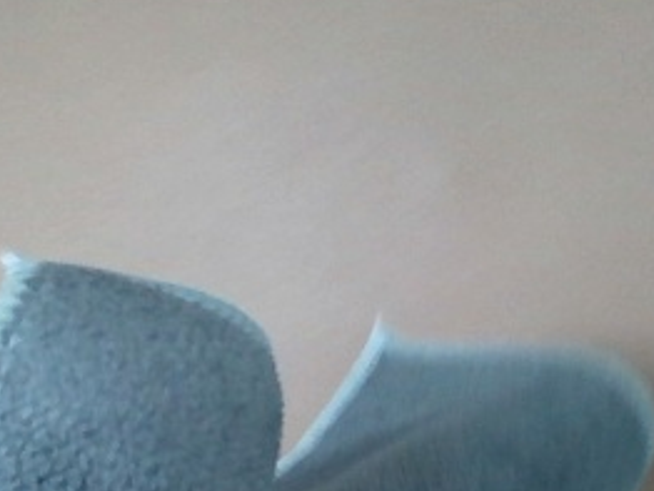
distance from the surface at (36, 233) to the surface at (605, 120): 26.3 cm
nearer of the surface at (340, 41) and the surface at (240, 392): the surface at (240, 392)
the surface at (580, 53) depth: 41.5 cm
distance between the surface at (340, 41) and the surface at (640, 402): 20.0 cm
